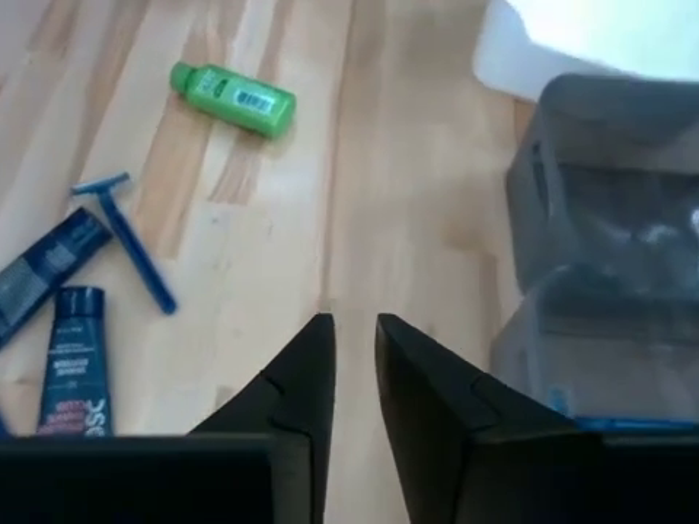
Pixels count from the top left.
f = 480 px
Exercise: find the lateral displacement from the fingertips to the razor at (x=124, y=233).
14.2 centimeters left
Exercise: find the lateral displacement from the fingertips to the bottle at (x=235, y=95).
7.4 centimeters left
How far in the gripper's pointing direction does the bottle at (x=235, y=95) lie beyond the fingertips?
About 27.9 centimeters
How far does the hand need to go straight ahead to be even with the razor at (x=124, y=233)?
About 20.9 centimeters
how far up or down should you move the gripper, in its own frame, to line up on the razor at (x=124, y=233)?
4.0 centimeters down
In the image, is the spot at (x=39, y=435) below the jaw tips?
Yes
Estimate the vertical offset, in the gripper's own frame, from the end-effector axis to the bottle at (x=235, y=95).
4.6 centimeters up
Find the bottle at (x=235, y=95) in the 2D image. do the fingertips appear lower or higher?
Lower
